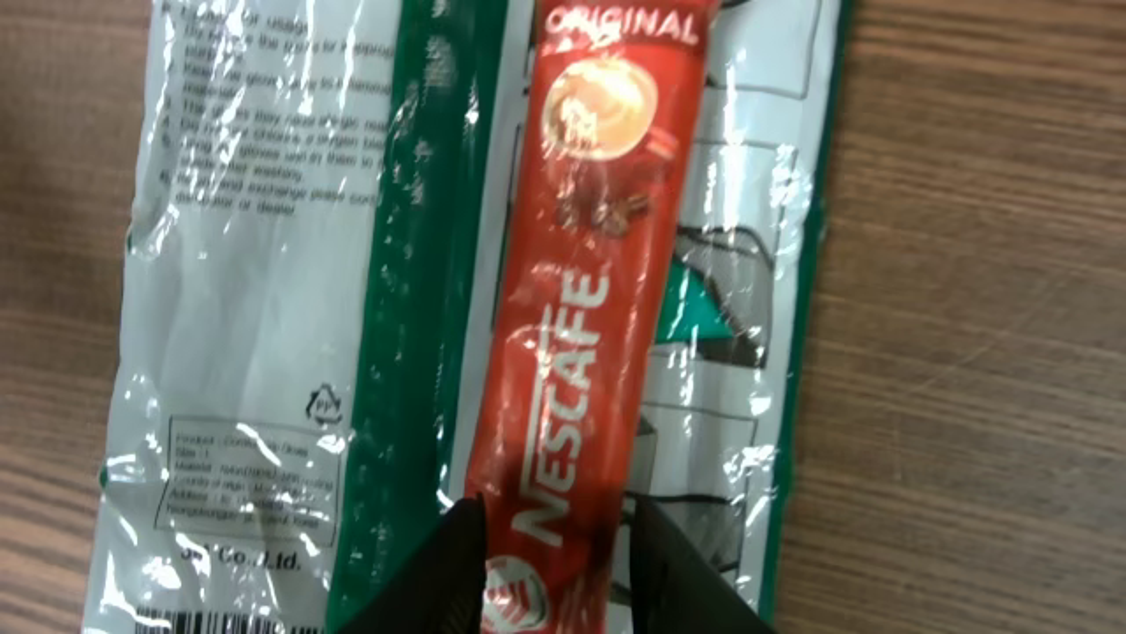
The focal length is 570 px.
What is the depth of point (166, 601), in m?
0.112
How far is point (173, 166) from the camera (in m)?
0.112
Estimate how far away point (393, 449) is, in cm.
10.8
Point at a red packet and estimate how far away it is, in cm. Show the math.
Location: (623, 50)
Edge pixels: (500, 299), (655, 325)
Apparent size = √((655 - 500)² + (325 - 299)²) = 157 px
True size ≈ 2.6 cm
Depth = focal length × true size / apparent size = 570 × 2.6 / 157 = 9.4 cm
